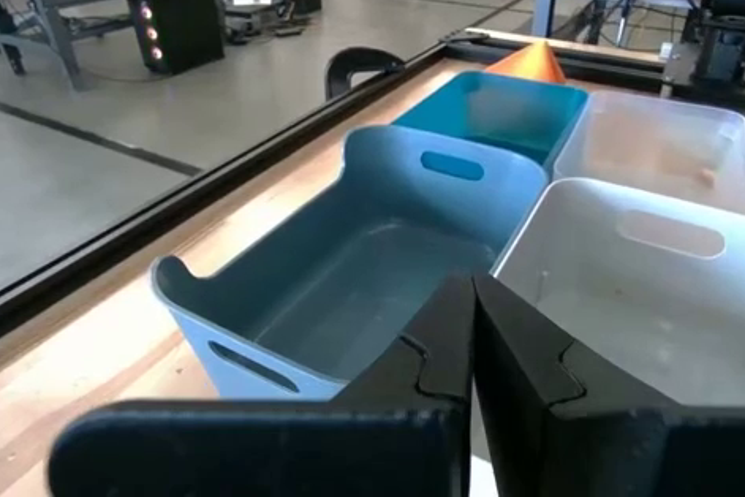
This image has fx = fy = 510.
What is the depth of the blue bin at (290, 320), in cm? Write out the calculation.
Real size ≈ 21.4 cm
Edges: (199, 359), (510, 153)
Size in the image = sqrt((510 - 199)^2 + (359 - 153)^2) = 373 px
Distance = focal length * real size / size in the image = 510 * 21.4 / 373 = 29.3 cm
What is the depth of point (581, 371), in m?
0.07
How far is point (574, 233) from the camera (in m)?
0.31
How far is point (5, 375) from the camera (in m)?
0.28
